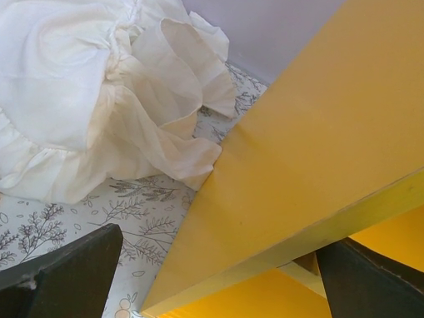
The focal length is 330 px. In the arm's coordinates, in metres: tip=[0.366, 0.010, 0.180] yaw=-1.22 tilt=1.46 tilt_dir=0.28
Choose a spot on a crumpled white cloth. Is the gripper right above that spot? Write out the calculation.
Crumpled white cloth: at (62, 89)
Where the gripper would land: (117, 308)
Offset right in the image ≈ -0.087 m
Offset up in the image ≈ 0.126 m
Image right, in the arm's axes = (cos(yaw), sin(yaw)) = (cos(-1.22), sin(-1.22)) = (0.344, -0.939)
Image up, in the arm's axes = (-sin(yaw), cos(yaw)) = (0.939, 0.344)
Move = offset right × image right + offset up × image up = -0.087 × (0.344, -0.939) + 0.126 × (0.939, 0.344) = (0.088, 0.125) m
Target = tip + move = (0.366, 0.010) + (0.088, 0.125) = (0.454, 0.135) m
Length of the move = √(0.088² + 0.125²) = 0.153 m
Lined up (within 0.02 m)? 0.153 ≥ 0.02, so no
